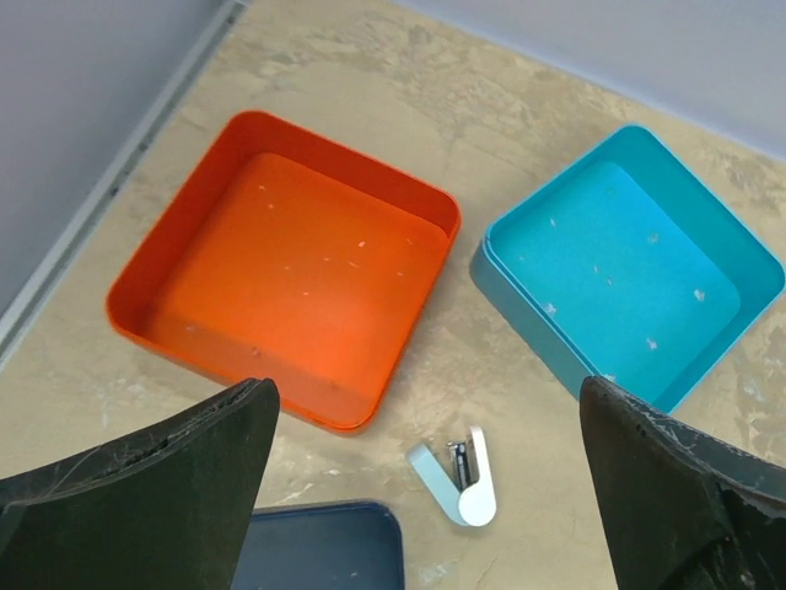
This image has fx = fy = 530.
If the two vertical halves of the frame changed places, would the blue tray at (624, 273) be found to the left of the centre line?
Yes.
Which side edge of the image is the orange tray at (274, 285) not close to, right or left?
Right.
